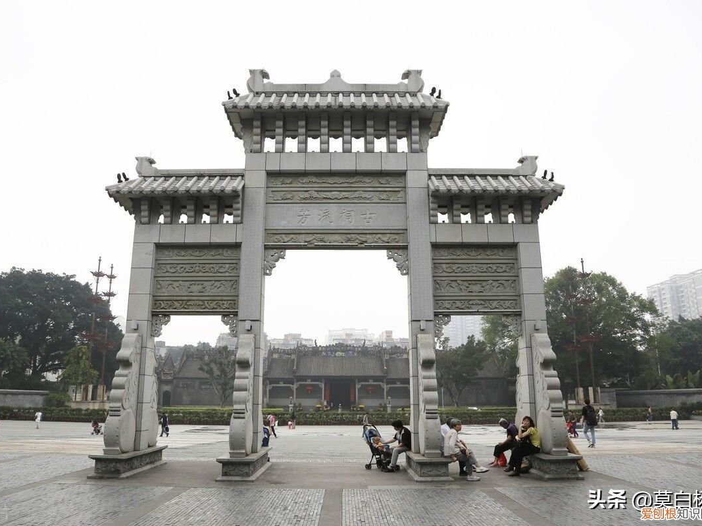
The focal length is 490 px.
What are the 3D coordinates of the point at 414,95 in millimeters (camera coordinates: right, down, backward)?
(1659, -4433, -13071)

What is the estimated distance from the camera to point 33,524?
648 centimetres

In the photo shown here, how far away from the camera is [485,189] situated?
39.0ft

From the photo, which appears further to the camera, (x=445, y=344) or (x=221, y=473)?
(x=445, y=344)

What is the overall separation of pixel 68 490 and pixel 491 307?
9.52 metres

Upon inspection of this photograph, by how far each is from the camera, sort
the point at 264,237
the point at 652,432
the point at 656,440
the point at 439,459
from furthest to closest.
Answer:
the point at 652,432, the point at 656,440, the point at 264,237, the point at 439,459

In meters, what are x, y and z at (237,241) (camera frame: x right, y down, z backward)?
(-2.79, -0.53, -12.00)

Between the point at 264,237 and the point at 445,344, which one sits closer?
the point at 264,237

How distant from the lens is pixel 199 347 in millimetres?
75060

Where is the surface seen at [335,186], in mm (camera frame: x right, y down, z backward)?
(-391, -1966, -12634)

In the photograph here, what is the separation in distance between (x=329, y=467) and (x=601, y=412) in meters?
30.5

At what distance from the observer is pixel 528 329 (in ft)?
38.4

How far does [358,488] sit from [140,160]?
31.4 feet

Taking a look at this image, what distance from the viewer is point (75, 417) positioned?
36746mm

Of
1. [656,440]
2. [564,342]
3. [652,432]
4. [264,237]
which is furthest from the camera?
[564,342]

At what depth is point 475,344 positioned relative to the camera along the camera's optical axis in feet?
176

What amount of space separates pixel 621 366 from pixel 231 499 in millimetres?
50070

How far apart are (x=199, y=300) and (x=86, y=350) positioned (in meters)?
39.0

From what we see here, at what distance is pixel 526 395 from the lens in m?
11.6

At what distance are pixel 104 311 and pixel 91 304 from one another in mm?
1869

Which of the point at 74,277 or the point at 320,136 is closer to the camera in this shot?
the point at 320,136

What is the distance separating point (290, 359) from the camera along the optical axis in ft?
183

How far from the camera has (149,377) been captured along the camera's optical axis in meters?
11.6
